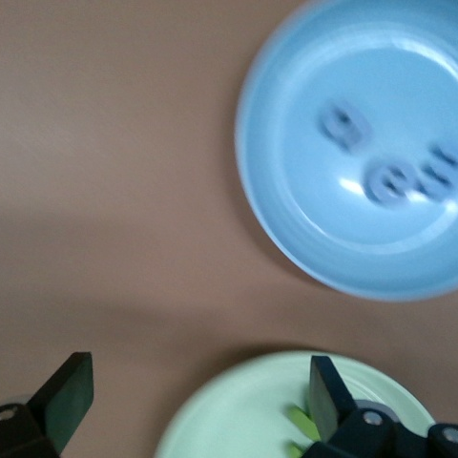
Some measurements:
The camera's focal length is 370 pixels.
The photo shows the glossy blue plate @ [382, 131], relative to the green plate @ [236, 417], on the right.
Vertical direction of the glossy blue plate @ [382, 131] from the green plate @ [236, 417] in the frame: up
